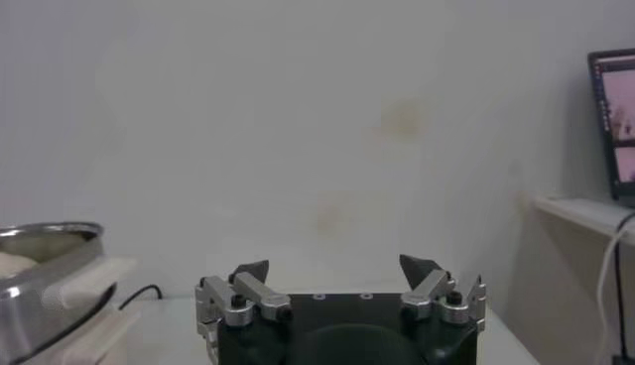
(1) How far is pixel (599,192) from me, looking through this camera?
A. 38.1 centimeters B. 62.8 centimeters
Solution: B
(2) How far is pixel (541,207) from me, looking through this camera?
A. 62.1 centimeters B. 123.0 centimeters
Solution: A
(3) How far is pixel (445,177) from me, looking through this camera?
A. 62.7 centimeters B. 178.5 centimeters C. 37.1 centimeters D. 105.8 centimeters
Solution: A
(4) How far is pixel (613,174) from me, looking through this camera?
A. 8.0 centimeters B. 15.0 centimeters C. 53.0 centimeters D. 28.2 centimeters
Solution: C
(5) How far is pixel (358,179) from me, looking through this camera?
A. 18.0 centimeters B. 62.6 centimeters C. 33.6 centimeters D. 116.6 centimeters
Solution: B
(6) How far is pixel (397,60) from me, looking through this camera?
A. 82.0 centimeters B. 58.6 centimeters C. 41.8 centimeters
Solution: B
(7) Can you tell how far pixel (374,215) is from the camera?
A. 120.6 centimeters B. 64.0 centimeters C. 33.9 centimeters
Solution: B
